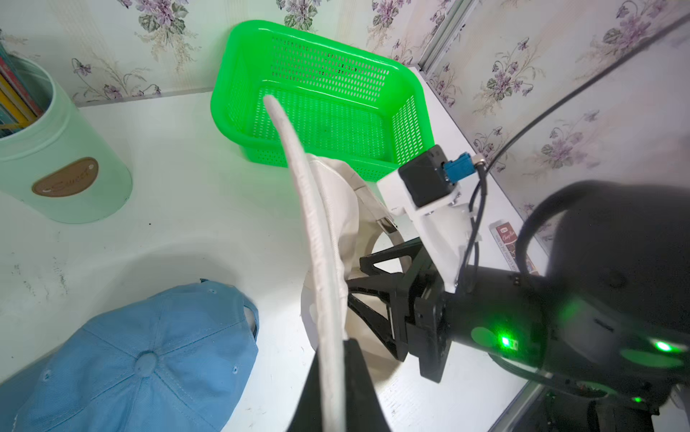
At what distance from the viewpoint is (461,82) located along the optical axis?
2.308ft

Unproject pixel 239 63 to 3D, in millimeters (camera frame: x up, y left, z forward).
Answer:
(242, 175, 420)

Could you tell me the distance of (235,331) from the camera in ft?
0.853

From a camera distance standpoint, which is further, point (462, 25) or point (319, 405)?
point (462, 25)

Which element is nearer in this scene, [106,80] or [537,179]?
[106,80]

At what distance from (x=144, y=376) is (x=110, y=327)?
5.3 cm

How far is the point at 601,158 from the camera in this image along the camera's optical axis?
520 mm

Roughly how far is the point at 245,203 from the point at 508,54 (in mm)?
697

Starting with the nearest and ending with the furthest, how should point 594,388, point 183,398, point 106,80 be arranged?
point 594,388, point 183,398, point 106,80

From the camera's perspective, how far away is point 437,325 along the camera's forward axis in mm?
162

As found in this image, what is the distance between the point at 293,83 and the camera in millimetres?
522

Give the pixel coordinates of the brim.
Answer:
(313, 209)

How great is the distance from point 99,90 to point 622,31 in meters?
0.939

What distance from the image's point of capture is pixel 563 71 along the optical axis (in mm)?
527

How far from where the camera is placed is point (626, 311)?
87mm

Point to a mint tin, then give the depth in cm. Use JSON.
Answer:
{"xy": [63, 168], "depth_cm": 25.3}

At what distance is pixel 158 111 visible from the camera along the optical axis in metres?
0.421

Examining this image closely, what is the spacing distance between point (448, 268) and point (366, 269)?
10.4cm

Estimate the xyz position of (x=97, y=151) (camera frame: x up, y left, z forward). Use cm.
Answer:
(6.8, 28.7, 28.5)
